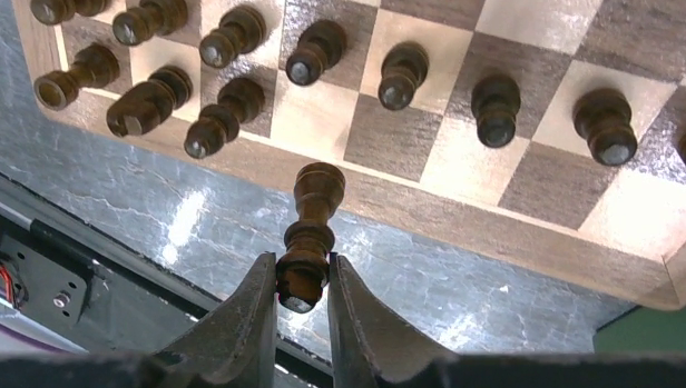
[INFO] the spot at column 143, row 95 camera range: 17 centimeters
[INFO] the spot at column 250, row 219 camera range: 25 centimeters
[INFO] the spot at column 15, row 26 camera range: 22 centimeters
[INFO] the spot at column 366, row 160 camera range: 19 centimeters
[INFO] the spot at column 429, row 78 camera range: 16 centimeters
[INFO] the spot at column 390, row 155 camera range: 18 centimeters
